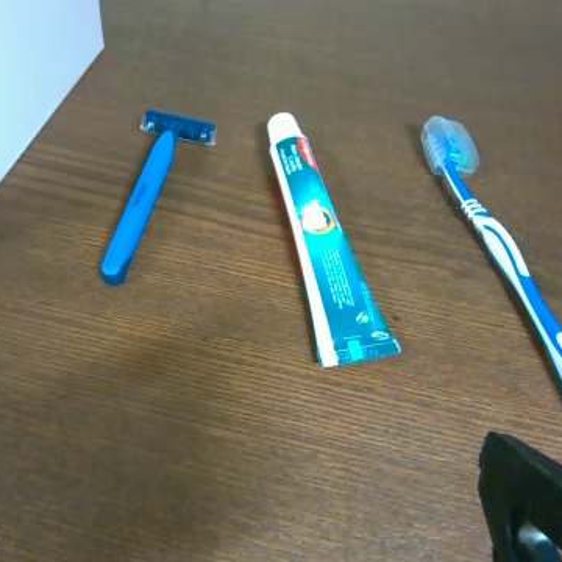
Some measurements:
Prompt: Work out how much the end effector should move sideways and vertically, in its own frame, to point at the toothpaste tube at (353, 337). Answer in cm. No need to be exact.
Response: To center the toothpaste tube at (353, 337) on the tool axis, the gripper moves 6 centimetres to the right and 4 centimetres down.

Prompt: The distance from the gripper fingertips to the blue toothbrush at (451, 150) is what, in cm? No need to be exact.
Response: Measured at the fingertips, my distance to the blue toothbrush at (451, 150) is 26 centimetres.

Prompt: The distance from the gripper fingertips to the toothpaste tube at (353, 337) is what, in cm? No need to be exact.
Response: Measured at the fingertips, my distance to the toothpaste tube at (353, 337) is 14 centimetres.

